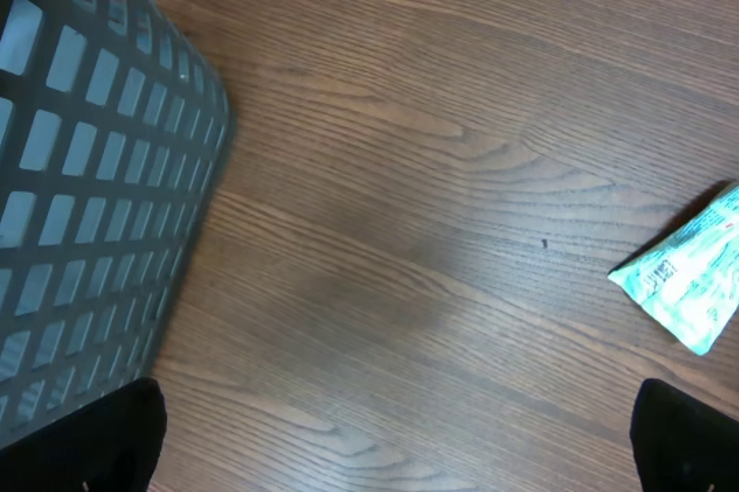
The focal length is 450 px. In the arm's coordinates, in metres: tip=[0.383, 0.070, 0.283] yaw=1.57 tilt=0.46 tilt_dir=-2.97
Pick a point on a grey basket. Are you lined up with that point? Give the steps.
Grey basket: pixel (92, 116)
Going straight down, the gripper lands at: (417, 284)
Gap right in the image ≈ -0.157 m
Gap up in the image ≈ 0.096 m
Image right, in the arm's axes = (cos(yaw), sin(yaw)) = (cos(1.57), sin(1.57)) = (0.001, 1.000)
Image up, in the arm's axes = (-sin(yaw), cos(yaw)) = (-1.000, 0.001)
Move = gap right · image right + gap up · image up = -0.157 · (0.001, 1.000) + 0.096 · (-1.000, 0.001) = (-0.096, -0.157) m
New position = tip + move = (0.383, 0.070) + (-0.096, -0.157) = (0.287, -0.087) m
Length of the move = √((-0.096)² + (-0.157)²) = 0.184 m
Lined up (within 0.02 m)? 0.184 ≥ 0.02, so no
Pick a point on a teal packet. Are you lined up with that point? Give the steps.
Teal packet: pixel (684, 279)
Going straight down, the gripper lands at: (417, 284)
Gap right in the image ≈ 0.206 m
Gap up in the image ≈ 0.009 m
Image right, in the arm's axes = (cos(yaw), sin(yaw)) = (cos(1.57), sin(1.57)) = (0.001, 1.000)
Image up, in the arm's axes = (-sin(yaw), cos(yaw)) = (-1.000, 0.001)
Move = gap right · image right + gap up · image up = 0.206 · (0.001, 1.000) + 0.009 · (-1.000, 0.001) = (-0.009, 0.206) m
New position = tip + move = (0.383, 0.070) + (-0.009, 0.206) = (0.374, 0.276) m
Length of the move = √((-0.009)² + 0.206²) = 0.206 m
Lined up (within 0.02 m)? 0.206 ≥ 0.02, so no
